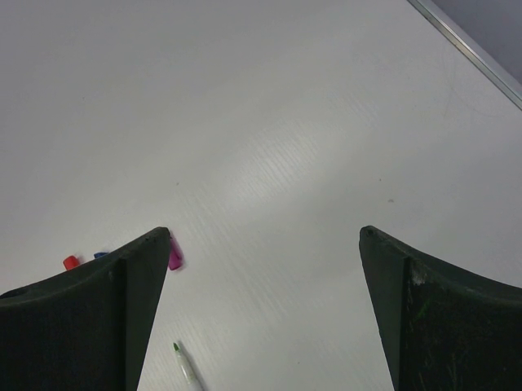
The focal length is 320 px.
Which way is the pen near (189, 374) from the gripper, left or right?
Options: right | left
left
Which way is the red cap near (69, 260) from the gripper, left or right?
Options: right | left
left
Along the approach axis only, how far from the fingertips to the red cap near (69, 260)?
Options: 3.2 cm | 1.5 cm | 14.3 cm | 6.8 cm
6.8 cm
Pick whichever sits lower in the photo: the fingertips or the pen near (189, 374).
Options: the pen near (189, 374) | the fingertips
the pen near (189, 374)
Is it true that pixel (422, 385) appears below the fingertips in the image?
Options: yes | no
yes
